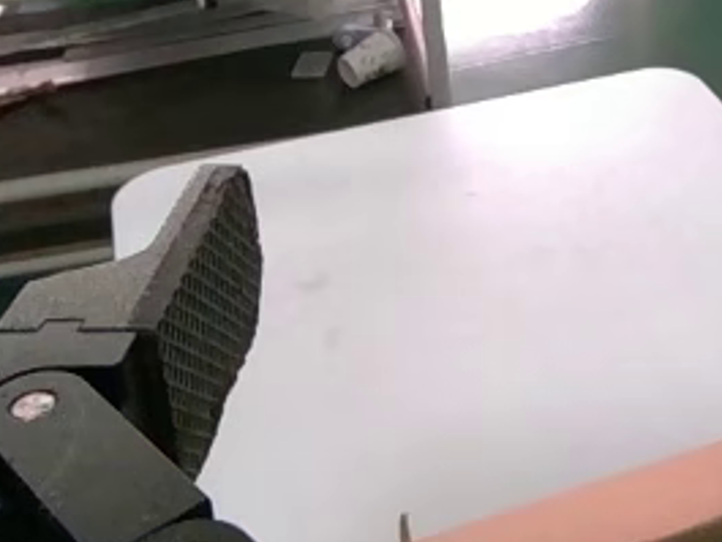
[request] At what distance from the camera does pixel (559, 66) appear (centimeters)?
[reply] ~242.3 centimeters.
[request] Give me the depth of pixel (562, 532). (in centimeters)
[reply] ~43.9 centimeters.
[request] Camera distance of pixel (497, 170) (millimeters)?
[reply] ~1006 millimeters.
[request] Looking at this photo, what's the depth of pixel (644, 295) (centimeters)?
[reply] ~85.7 centimeters.
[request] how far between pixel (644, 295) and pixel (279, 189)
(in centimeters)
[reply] ~34.4 centimeters.
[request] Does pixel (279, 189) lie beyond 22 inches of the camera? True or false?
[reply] True.
